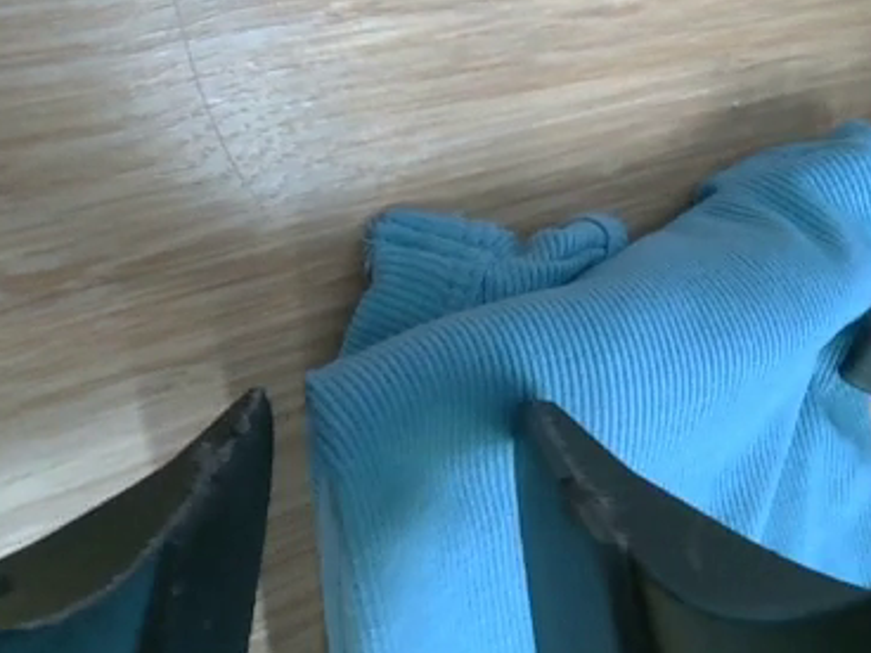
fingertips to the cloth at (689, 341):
0.05 metres
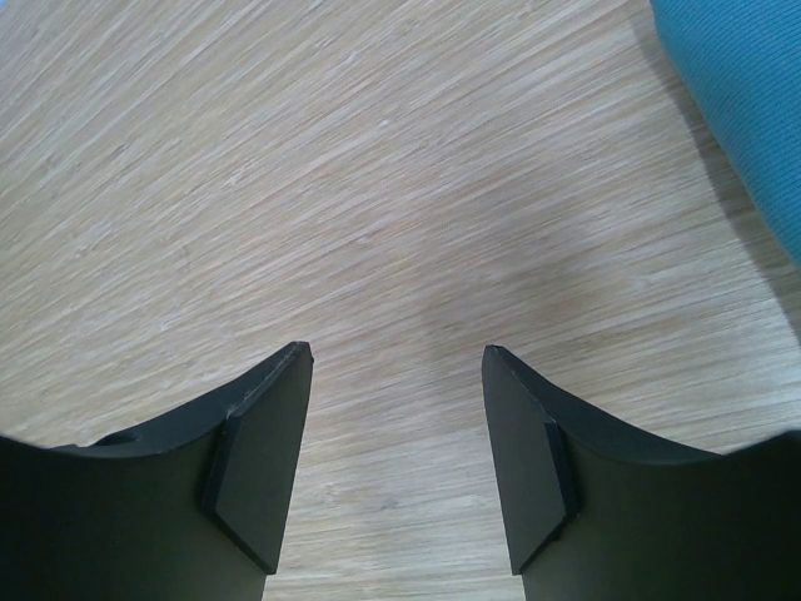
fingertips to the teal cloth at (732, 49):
0.14 metres
